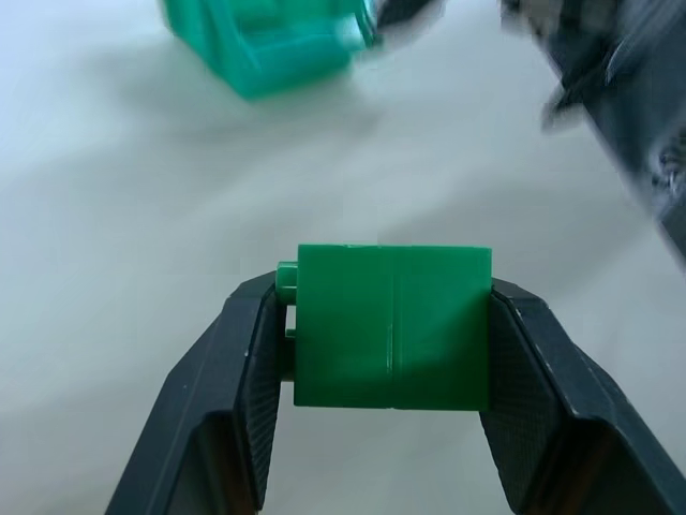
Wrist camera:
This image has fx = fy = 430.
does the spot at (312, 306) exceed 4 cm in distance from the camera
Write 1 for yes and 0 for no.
1
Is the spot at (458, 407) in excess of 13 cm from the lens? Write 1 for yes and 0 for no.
0
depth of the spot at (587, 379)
6.3 cm
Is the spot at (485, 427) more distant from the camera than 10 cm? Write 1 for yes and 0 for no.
0
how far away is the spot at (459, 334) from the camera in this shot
8.2 cm
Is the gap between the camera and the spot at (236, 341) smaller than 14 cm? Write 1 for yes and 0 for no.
1
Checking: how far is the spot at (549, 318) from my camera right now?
7.3 cm
